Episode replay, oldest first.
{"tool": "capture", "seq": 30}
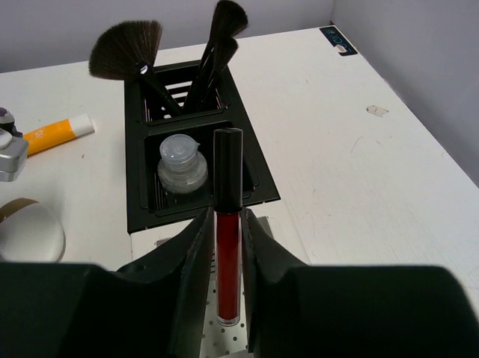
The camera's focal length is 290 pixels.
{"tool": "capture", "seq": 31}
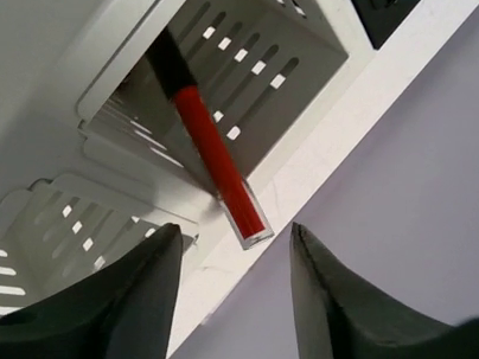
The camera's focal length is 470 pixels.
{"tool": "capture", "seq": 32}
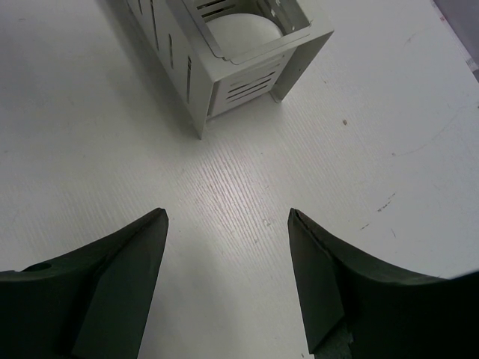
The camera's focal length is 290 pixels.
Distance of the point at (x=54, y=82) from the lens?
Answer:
30.4 cm, roughly.
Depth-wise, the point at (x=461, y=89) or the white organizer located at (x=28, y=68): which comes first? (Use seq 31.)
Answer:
The white organizer located at (x=28, y=68).
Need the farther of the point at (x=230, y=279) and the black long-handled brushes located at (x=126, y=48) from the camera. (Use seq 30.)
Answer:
The black long-handled brushes located at (x=126, y=48).
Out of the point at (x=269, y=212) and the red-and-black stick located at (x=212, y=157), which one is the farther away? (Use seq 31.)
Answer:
The point at (x=269, y=212) is further away.
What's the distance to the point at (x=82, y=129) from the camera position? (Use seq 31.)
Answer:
Close to 12.5 cm.
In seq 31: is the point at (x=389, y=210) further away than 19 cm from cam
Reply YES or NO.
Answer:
YES
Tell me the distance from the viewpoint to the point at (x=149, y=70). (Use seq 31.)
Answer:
Its depth is about 22.9 cm.
